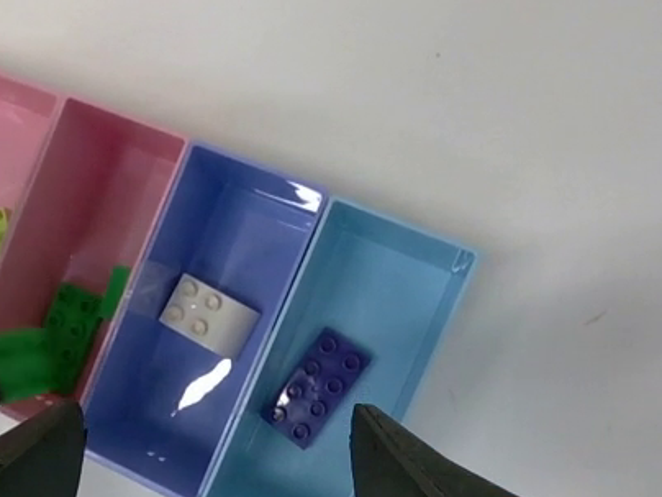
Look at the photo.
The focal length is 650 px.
Prompt: When the green lego @ (x=15, y=356) is spotted before the dark blue lego @ (x=331, y=364) during a straight side-to-side glance across the photo, toward which side, right or left, is the glance moving?
Response: right

Prompt: Suppose I rotate this shot 90° counterclockwise to make it portrait. Will the green lego @ (x=15, y=356) sit higher or lower in the frame than the dark blue lego @ (x=331, y=364)?
Response: lower

